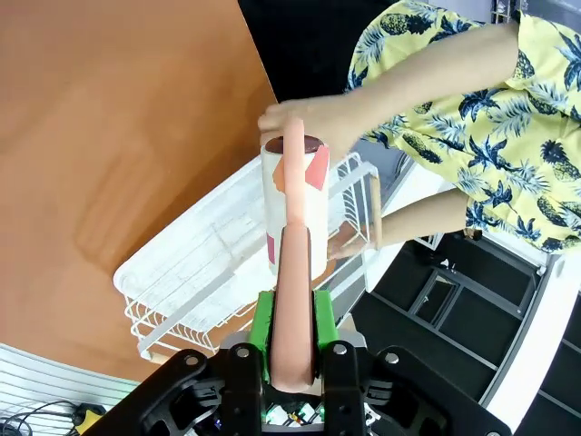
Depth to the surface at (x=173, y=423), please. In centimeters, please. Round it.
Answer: Approx. 8 cm.
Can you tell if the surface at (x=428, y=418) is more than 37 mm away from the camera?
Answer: Yes.
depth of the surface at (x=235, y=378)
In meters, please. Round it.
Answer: Approx. 0.09 m.
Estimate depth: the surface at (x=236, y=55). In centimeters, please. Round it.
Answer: Approx. 45 cm.
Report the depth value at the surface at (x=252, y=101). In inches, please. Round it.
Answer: Approx. 20 in.
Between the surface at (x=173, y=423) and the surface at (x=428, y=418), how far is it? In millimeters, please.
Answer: Approx. 78 mm.
